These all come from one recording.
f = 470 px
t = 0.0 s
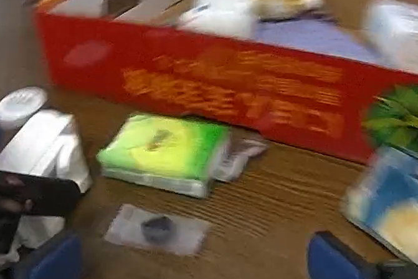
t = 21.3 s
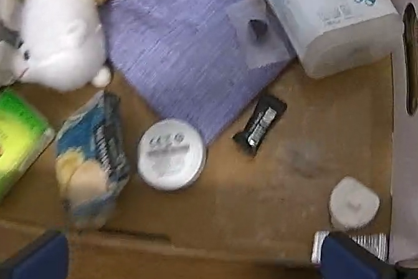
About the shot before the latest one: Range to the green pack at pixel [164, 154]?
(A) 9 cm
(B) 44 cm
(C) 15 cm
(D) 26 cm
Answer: (D) 26 cm
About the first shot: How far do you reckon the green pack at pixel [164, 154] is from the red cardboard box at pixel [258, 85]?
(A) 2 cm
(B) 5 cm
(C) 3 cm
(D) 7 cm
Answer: (D) 7 cm
